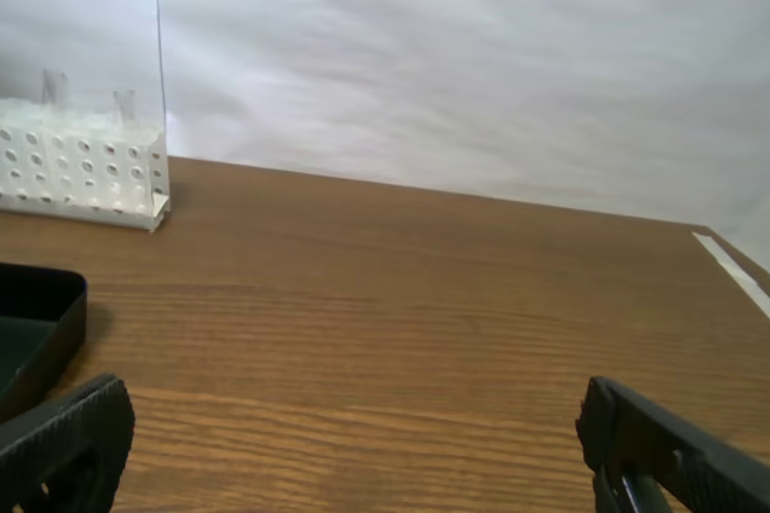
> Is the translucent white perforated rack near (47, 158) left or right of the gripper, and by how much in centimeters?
left: 29.4cm
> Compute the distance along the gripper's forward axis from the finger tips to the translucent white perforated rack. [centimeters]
30.6cm
